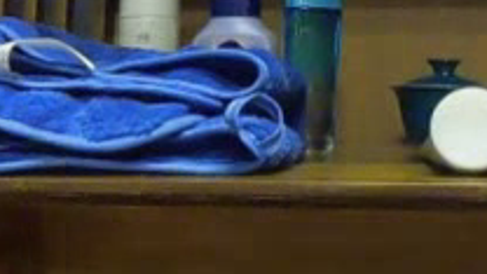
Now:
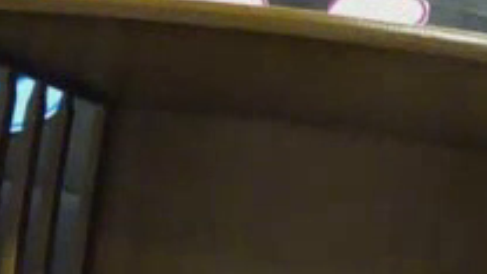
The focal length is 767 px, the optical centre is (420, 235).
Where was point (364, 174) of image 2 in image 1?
out of view
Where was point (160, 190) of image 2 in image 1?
out of view
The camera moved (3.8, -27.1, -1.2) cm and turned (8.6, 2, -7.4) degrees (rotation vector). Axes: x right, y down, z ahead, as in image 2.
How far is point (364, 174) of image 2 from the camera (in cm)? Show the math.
Match in image 1: out of view, so can't triangulate
Estimated depth: about 65.1 cm
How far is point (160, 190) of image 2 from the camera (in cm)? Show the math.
Match in image 1: out of view, so can't triangulate
Estimated depth: about 64.3 cm
